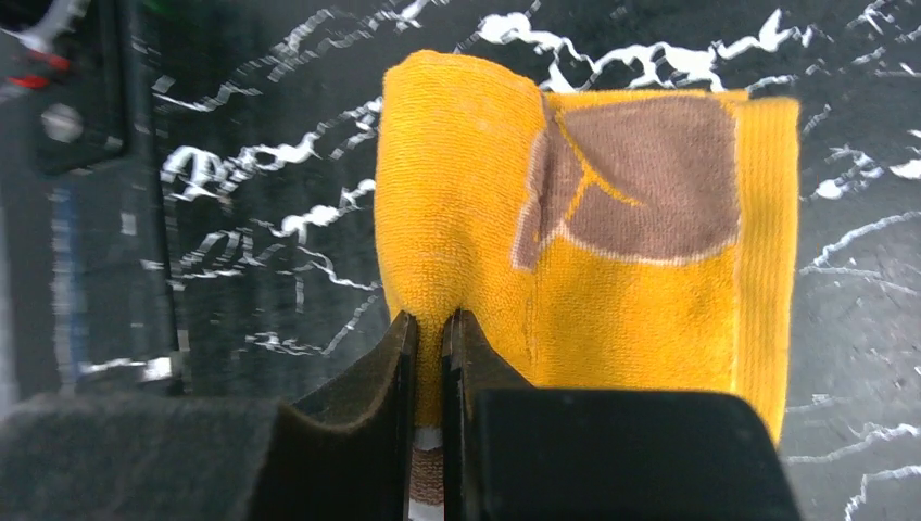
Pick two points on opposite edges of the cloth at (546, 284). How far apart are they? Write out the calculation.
Physical span ≈ 12.2 cm
Endpoints: (382, 274), (789, 300)
Span in pixels = sqrt((789 - 382)^2 + (300 - 274)^2) = 408 px
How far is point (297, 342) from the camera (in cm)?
21.5
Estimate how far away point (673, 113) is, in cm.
15.0
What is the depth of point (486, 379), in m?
0.088
